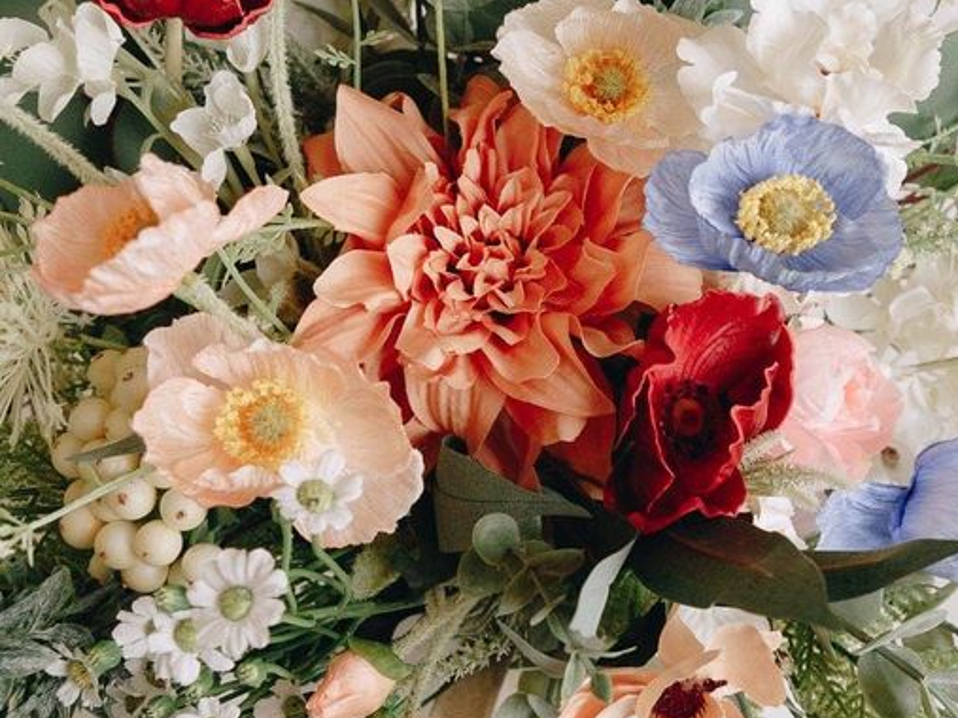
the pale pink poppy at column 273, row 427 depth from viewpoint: 709 millimetres
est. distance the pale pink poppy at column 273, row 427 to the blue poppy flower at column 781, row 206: 151 millimetres
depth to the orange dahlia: 759 millimetres
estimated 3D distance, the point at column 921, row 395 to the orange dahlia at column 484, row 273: 159 millimetres
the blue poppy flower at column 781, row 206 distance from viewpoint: 714 millimetres
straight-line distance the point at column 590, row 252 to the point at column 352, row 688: 145 millimetres
